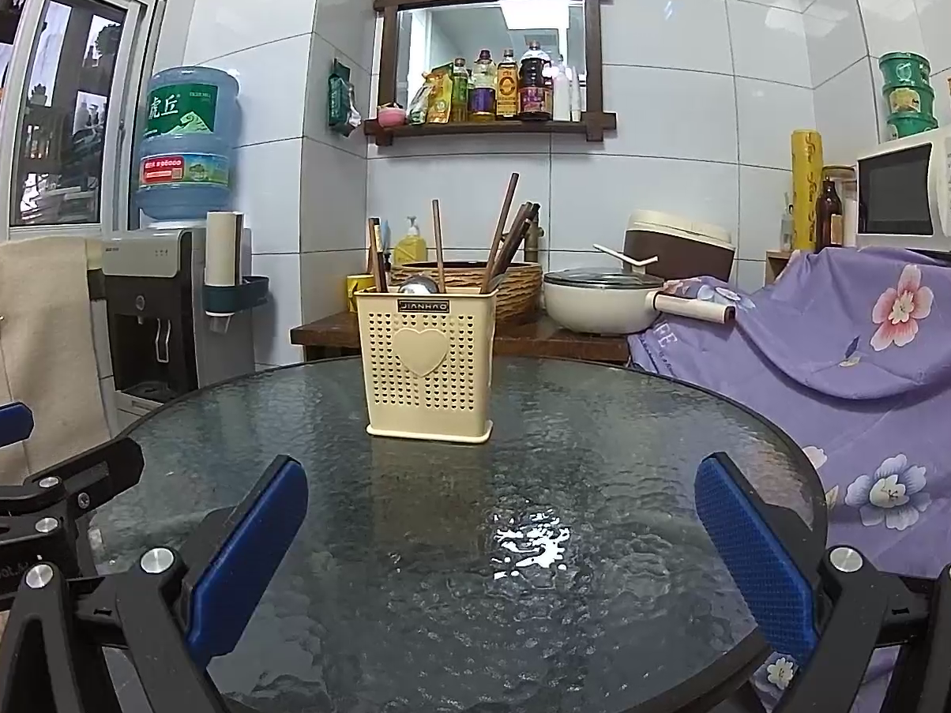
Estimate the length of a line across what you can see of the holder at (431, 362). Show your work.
Real span: about 13.4 cm
Edges: (364, 366), (491, 367)
Apparent span = sqrt((491 - 364)^2 + (367 - 366)^2) = 127 px
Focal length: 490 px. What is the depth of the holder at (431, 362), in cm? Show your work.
Depth = focal length * real span / apparent span = 490 * 13.4 / 127 = 51.7 cm
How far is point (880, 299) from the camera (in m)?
0.714
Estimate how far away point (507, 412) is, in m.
0.595
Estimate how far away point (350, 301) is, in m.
1.365
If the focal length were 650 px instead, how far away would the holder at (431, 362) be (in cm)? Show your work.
Depth = focal length * real span / apparent span = 650 * 13.4 / 127 = 68.6 cm
